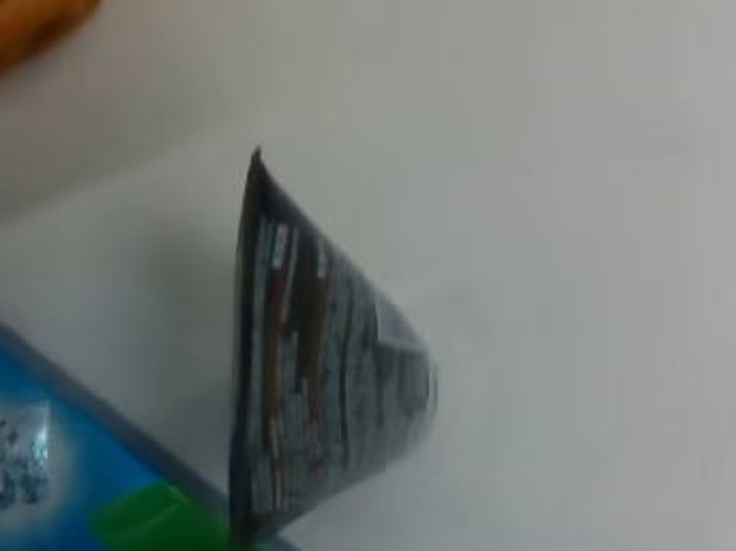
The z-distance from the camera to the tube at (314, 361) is 27.3 cm.
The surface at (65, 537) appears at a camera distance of 32.7 cm.
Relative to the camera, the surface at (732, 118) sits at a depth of 36.1 cm.
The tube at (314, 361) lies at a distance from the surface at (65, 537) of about 9.9 cm.
